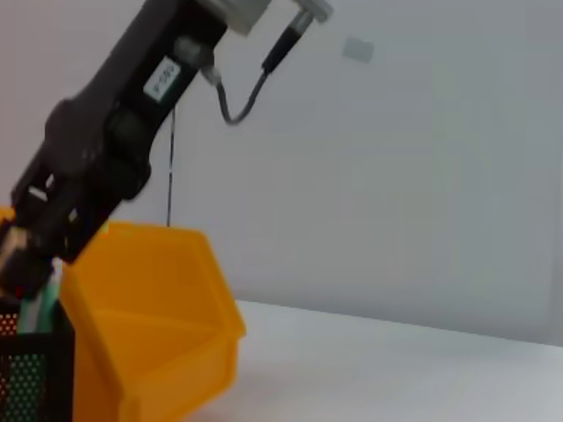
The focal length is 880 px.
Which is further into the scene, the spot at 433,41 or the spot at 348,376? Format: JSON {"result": "spot at 433,41"}
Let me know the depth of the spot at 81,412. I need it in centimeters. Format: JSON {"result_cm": 46.2}
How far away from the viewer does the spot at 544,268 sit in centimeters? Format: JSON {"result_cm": 83.7}
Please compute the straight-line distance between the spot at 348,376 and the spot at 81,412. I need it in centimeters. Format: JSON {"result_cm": 27.5}
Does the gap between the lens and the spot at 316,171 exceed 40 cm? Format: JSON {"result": true}
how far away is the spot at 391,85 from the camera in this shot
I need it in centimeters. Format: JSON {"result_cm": 86.9}
